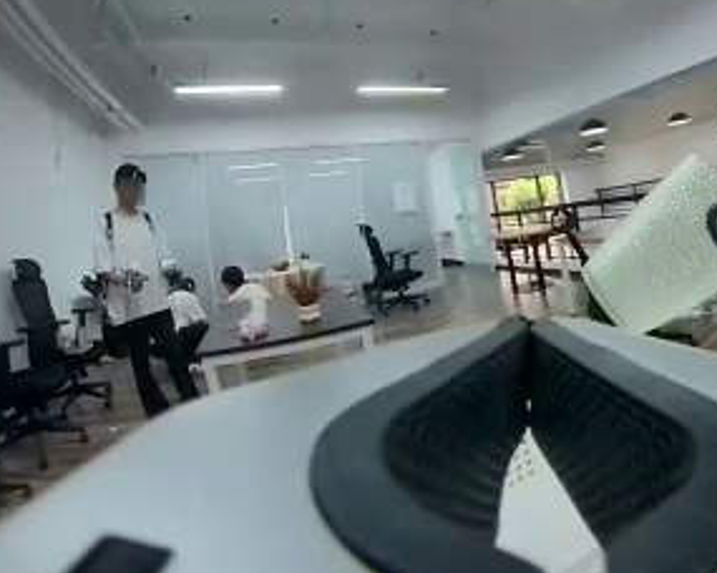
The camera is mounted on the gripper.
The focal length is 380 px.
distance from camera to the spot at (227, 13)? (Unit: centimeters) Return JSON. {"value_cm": 382.5}
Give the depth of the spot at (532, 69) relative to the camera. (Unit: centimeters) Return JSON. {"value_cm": 412.3}
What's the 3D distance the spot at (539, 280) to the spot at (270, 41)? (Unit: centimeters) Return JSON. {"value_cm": 451.8}
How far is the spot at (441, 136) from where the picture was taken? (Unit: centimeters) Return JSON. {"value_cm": 563.4}
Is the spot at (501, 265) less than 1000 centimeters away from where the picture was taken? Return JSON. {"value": true}
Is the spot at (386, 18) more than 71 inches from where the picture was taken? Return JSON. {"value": true}
